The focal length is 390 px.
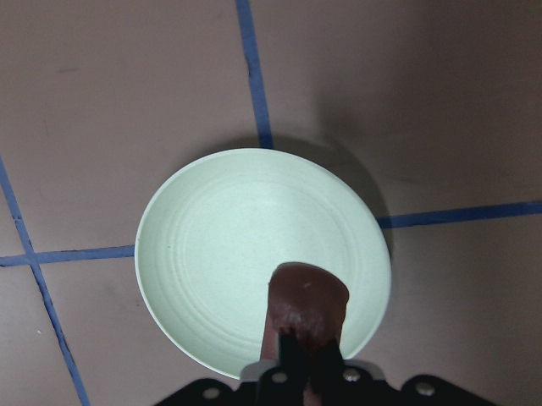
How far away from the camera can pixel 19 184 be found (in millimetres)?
344

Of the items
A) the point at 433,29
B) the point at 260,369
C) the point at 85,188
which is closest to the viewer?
the point at 260,369

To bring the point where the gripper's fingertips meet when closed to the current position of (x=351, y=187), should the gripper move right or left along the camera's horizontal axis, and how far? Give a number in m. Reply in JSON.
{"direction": "right", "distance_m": 0.045}

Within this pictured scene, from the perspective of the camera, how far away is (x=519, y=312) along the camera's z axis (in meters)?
0.298

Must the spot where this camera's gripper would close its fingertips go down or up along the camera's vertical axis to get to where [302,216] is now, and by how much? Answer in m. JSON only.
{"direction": "up", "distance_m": 0.048}

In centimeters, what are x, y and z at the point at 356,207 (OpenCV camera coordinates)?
(5.8, 0.4, 27.7)

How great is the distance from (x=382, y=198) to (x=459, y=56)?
4.21 inches

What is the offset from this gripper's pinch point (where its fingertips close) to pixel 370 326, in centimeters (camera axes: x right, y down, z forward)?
(6.1, 3.7, 13.8)

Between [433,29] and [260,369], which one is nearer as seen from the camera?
[260,369]

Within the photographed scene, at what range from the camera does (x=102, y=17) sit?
11.32 inches

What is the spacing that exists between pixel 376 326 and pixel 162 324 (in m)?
0.175

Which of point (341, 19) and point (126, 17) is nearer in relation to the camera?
point (341, 19)

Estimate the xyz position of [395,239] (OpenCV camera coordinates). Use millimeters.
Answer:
(92, 29, 299)

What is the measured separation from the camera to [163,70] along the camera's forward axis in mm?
291

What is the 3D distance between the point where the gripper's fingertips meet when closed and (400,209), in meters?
0.163

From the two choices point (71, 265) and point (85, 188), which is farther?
point (71, 265)

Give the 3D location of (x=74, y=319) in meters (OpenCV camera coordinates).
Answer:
(-0.195, 0.114, 0.380)

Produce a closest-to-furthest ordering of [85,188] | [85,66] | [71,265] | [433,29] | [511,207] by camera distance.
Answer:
1. [433,29]
2. [511,207]
3. [85,66]
4. [85,188]
5. [71,265]

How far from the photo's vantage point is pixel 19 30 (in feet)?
0.990

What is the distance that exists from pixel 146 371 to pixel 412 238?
0.927 ft

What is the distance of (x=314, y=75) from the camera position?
273 mm

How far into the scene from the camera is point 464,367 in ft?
1.051

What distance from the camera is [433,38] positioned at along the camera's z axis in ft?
0.831

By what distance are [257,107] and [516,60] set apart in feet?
0.564

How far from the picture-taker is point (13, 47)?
307 millimetres

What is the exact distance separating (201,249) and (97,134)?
12.6 cm

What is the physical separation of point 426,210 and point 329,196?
2.83 inches
